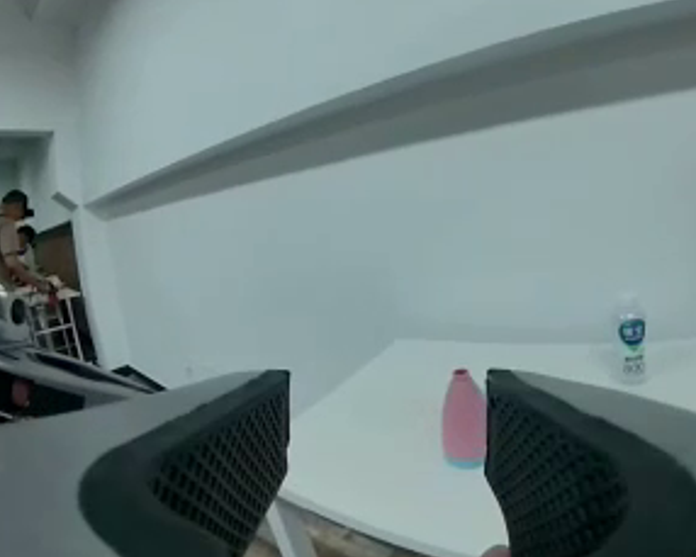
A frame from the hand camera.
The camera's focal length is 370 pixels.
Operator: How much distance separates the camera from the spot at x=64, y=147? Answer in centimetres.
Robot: Looks like 252.6 cm.
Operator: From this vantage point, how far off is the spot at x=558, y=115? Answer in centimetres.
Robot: It's roughly 72.4 cm from the lens.
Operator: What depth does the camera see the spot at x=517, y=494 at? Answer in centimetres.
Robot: Estimated at 8.4 cm.
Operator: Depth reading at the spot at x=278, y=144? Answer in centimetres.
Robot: I'd say 132.2 cm.
